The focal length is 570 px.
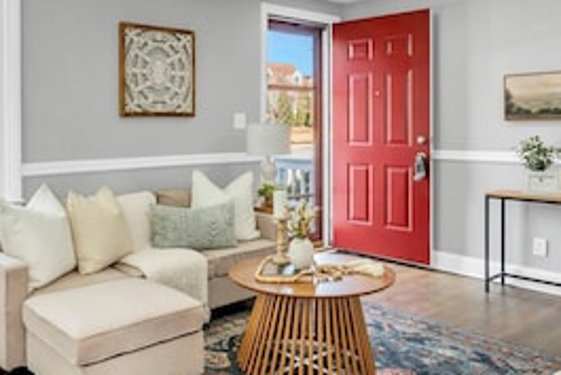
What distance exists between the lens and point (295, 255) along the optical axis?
3.02 m

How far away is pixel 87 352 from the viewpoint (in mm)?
2228

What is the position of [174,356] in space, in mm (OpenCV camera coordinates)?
(-481, 732, 2553)

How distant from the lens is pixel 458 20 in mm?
5018

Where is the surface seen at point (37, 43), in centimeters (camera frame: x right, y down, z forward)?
(-155, -91, 338)

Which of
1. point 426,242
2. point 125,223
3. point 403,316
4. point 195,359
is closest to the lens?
point 195,359

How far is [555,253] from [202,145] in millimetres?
2741

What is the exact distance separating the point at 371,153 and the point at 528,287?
1591 mm

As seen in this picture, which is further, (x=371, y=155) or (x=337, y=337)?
(x=371, y=155)

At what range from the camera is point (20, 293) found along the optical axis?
8.49ft

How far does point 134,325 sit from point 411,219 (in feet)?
11.1

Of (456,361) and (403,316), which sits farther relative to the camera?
(403,316)

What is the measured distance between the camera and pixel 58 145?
3.56m

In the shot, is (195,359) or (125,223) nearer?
(195,359)

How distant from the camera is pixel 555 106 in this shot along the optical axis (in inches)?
182

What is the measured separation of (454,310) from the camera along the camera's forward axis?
4222 millimetres

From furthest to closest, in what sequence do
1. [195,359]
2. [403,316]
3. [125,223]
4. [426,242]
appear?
[426,242], [403,316], [125,223], [195,359]

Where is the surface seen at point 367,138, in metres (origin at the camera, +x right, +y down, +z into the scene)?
(0.75, -0.47, 5.49)

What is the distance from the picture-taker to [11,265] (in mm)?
2570

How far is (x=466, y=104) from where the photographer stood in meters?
5.08

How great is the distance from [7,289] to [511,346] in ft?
9.09

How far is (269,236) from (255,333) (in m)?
1.22

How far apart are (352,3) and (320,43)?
1.57 feet
